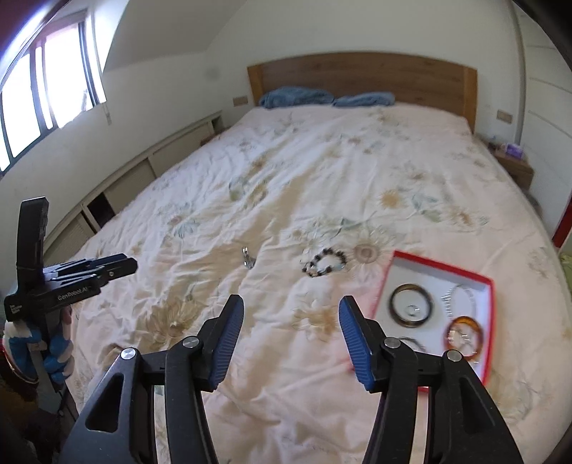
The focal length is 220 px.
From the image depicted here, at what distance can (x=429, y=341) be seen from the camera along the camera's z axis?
260 mm

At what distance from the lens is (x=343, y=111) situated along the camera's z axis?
1.11m

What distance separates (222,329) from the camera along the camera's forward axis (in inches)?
3.39

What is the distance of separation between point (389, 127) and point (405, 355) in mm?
1164

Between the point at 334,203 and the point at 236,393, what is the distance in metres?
0.46

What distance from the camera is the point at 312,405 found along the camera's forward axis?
0.769ft

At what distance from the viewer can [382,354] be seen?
2.80 inches

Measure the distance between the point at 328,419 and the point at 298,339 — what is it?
13.1 centimetres

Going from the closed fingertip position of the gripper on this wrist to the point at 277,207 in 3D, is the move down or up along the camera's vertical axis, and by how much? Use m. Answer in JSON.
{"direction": "up", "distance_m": 0.123}

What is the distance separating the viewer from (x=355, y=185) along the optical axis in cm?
57.8

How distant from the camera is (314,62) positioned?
1.27m

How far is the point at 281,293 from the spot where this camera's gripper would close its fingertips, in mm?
255

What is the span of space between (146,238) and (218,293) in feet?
1.19

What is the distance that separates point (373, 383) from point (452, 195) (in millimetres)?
627

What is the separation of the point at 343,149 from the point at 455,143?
0.64m

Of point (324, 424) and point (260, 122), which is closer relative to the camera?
point (324, 424)

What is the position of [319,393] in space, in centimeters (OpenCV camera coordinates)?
(3.8, 20.2, 24.6)

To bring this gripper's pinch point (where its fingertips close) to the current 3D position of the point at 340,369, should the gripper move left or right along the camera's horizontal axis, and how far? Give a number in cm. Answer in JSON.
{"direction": "right", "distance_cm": 6.7}

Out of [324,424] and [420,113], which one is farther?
[420,113]

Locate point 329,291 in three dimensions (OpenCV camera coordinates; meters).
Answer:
(0.063, 0.080, 0.357)

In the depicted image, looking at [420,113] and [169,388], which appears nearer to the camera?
[169,388]

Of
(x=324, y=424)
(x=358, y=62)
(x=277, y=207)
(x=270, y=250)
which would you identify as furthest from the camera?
(x=358, y=62)

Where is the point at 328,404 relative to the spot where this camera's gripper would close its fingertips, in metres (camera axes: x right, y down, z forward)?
(0.048, 0.177, 0.102)

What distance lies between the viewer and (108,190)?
1.10 m

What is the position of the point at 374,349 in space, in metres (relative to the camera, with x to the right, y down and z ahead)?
(0.031, 0.041, 0.073)

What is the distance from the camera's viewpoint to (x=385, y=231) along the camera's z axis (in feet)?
1.41

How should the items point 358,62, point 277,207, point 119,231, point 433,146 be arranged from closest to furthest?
1. point 277,207
2. point 119,231
3. point 433,146
4. point 358,62
